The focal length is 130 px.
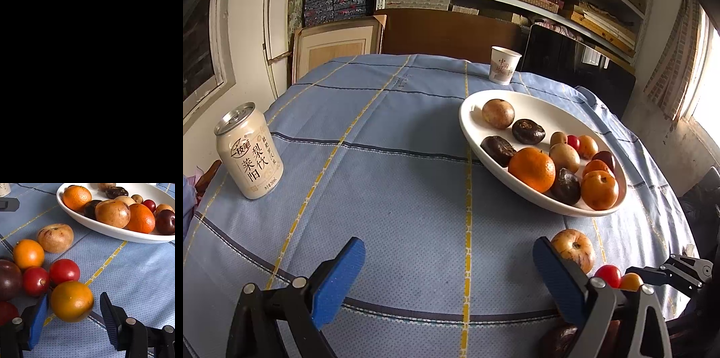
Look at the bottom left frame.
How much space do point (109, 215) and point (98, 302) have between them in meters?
0.095

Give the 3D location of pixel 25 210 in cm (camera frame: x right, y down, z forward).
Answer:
(-12.9, -12.5, 24.0)

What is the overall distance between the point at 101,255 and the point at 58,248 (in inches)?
2.20

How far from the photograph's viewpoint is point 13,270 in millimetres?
109

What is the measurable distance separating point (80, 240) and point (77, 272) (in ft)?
0.225

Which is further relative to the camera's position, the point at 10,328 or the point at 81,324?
the point at 81,324

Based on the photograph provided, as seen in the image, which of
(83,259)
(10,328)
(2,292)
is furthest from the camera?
(83,259)

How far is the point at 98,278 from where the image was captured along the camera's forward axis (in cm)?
15.2

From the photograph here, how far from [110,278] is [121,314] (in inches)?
2.75

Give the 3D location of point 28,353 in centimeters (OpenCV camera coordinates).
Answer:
(-5.2, 7.8, 9.8)

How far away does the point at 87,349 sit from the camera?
0.107 metres

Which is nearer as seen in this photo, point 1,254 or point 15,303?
point 15,303

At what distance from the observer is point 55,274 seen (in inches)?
4.99

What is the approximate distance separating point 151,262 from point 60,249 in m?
0.120

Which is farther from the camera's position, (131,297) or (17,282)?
(131,297)

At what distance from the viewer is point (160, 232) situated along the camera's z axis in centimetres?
17.8

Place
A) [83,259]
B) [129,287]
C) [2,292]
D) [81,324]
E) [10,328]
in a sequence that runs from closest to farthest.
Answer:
[10,328] → [2,292] → [81,324] → [129,287] → [83,259]

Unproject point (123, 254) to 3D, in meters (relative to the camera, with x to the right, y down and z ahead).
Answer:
(0.048, -0.021, 0.173)

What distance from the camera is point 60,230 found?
0.497 feet

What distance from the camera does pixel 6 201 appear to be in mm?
127

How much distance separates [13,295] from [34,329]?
0.050m

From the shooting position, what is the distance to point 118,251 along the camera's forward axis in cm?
17.5

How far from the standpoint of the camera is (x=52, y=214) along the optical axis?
0.225m
